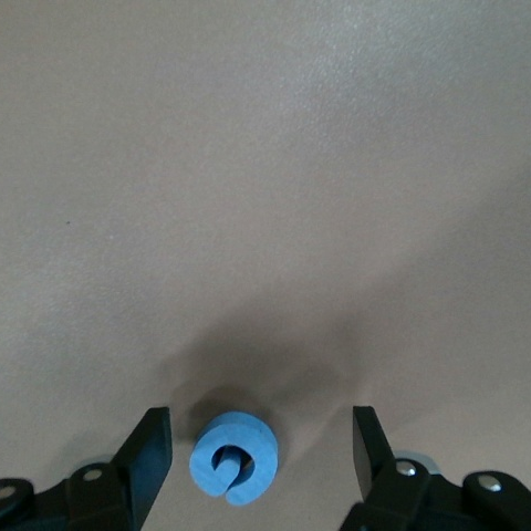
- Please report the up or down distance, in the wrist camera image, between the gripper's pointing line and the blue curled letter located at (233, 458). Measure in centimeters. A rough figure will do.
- Jog 1 centimetre down.
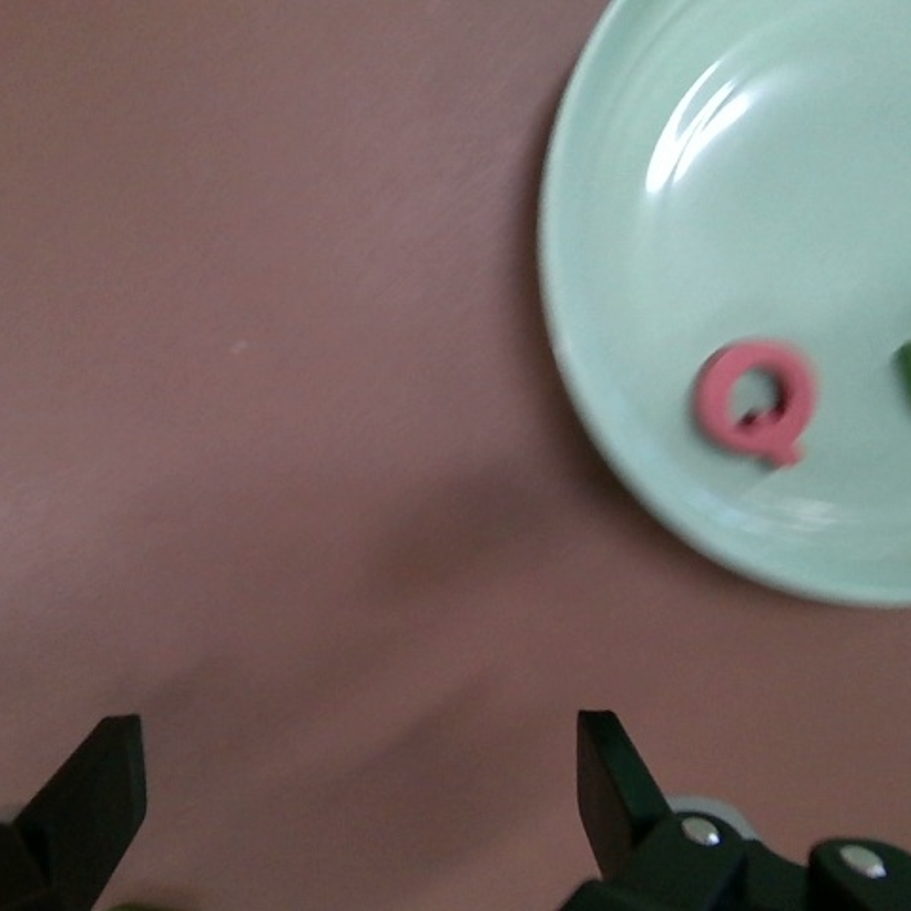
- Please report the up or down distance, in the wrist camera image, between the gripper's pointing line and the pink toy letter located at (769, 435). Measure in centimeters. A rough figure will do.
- Jog 6 centimetres up.
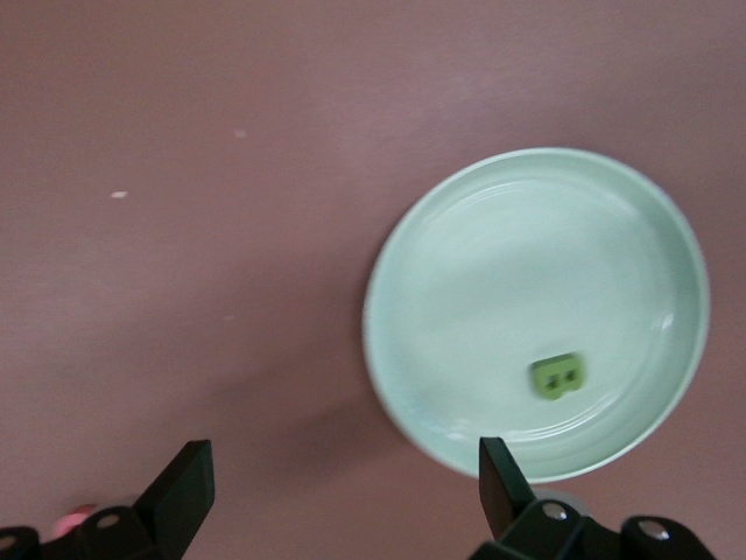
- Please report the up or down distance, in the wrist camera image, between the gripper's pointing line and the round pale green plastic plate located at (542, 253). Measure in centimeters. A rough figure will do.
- Jog 6 centimetres up.
